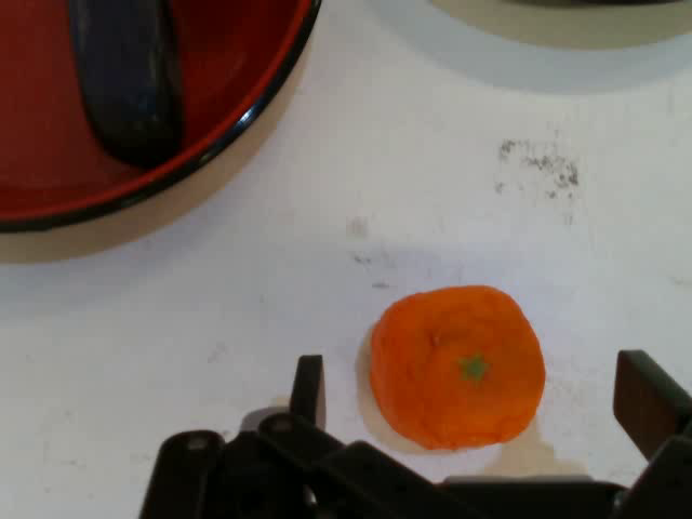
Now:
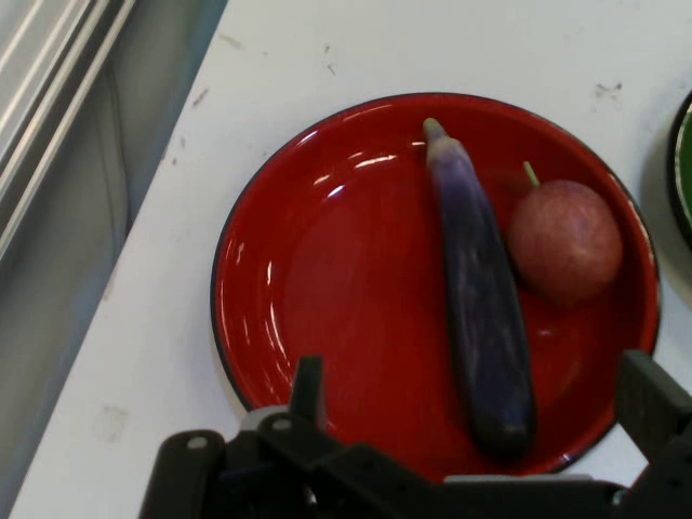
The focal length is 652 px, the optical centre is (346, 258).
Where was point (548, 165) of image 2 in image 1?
out of view
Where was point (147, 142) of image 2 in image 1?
out of view
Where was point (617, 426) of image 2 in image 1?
[302, 117]
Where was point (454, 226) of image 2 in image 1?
out of view
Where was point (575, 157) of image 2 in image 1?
out of view
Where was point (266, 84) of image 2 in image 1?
out of view
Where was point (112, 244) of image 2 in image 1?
out of view
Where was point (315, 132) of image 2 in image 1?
out of view
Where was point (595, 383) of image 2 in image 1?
[262, 62]
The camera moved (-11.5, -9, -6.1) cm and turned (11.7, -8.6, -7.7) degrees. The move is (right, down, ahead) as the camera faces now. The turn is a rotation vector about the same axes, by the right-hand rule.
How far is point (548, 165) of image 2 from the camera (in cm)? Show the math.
Same point in image 1: out of view, so can't triangulate
Estimated depth ≈ 40.0 cm
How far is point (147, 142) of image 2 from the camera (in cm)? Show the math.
Same point in image 1: out of view, so can't triangulate
Estimated depth ≈ 79.9 cm
